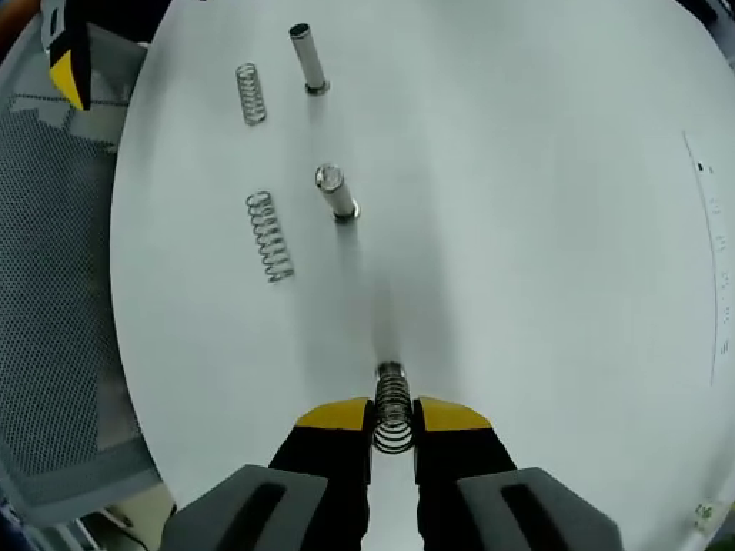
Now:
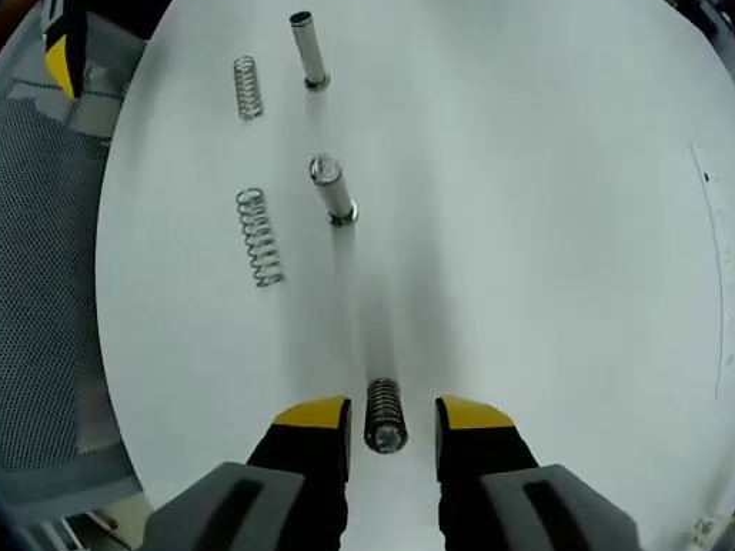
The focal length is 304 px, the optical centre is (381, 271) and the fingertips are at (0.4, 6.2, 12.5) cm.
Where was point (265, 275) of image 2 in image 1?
[277, 271]
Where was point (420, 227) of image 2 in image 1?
[420, 223]
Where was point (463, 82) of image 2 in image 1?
[458, 84]
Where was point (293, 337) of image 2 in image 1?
[304, 330]
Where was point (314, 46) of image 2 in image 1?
[313, 55]
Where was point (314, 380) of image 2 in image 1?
[326, 372]
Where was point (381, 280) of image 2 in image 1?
[385, 274]
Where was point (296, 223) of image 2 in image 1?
[302, 221]
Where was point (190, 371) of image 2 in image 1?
[207, 368]
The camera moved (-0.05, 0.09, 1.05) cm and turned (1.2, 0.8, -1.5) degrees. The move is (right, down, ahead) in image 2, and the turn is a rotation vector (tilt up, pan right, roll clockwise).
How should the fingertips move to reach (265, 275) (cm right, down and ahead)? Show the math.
Match in image 1: (277, 271)
Lens distortion: small
Corrected for the turn = (277, 271) rotated by (-1.2, -0.8, 1.5) degrees = (272, 275)
Shift in x = 272 - 265 = 7 px, too small to triangulate
Depth by eye: about 15.2 cm
Right of the camera: about -6.1 cm
Down from the camera: about 0.2 cm
From the fingertips = (right, down, depth) - fingertips = (-6.1, 0.2, 15.2) - (0.4, 6.2, 12.5) = (-6.5, -6.0, 2.7) cm
Between the fingers? no
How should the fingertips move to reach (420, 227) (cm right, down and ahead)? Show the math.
Match in image 1: (420, 223)
Lens distortion: small
Corrected for the turn = (420, 223) rotated by (-1.2, -0.8, 1.5) degrees = (417, 231)
Shift in y = 231 - 227 = 4 px, too small to triangulate
Depth by eye: about 15.7 cm
Right of the camera = (x - centre x) * depth / focal length = (420 - 381) * 15.7 / 304 = 2.0 cm
Down from the camera = (y - centre y) * depth / focal length = (227 - 271) * 15.7 / 304 = -2.3 cm
From the fingertips = (right, down, depth) - fingertips = (2.0, -2.3, 15.7) - (0.4, 6.2, 12.5) = (1.6, -8.5, 3.2) cm
Between the fingers? no
